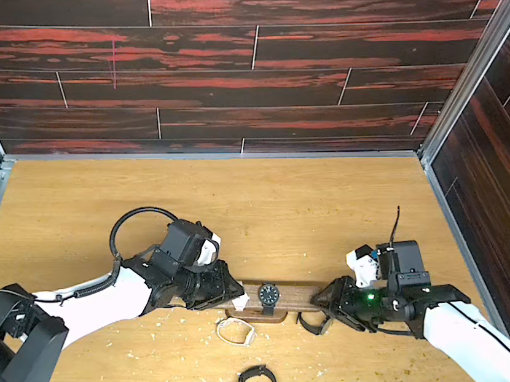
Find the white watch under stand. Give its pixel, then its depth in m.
(251, 338), 0.880 m
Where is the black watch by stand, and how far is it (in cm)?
(300, 318), 92.4 cm
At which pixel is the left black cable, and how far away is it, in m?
(129, 210), 0.865 m
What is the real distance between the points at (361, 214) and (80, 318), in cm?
80.7
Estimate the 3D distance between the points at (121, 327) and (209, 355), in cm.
18.8
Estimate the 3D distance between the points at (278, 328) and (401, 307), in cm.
32.0
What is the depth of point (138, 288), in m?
0.621
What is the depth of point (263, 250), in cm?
103.6
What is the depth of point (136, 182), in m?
1.169
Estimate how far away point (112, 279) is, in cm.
59.4
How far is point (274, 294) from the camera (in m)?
0.872
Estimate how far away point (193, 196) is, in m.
1.144
